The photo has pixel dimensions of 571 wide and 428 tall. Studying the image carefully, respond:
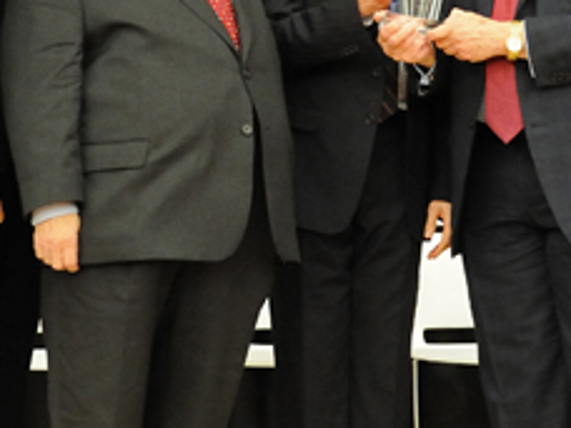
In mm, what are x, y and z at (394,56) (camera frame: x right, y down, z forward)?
(217, -314, 2517)

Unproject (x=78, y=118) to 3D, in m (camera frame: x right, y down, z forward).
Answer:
(-0.39, -0.18, 2.45)

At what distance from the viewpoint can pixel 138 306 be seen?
246 centimetres

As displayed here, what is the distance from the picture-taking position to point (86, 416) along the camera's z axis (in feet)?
8.12

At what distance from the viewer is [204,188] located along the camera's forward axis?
2.45 meters

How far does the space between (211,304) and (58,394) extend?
1.11 ft

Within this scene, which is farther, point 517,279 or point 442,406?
point 442,406

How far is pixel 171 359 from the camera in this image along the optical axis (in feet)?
8.54

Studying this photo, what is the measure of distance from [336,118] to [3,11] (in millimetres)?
719

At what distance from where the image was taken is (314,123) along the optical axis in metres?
2.76

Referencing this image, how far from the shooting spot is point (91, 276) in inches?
96.9

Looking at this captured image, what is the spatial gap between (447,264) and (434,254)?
1237 mm

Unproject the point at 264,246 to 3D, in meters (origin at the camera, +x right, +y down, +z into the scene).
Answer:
(-0.04, 0.07, 2.62)

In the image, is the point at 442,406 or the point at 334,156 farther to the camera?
the point at 442,406

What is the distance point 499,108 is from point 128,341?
872mm

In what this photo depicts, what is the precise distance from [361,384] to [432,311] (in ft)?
4.22

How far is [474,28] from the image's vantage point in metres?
2.50

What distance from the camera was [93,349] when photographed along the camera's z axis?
2.47 m

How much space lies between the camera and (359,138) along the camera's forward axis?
2.71m

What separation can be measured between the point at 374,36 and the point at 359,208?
38 centimetres
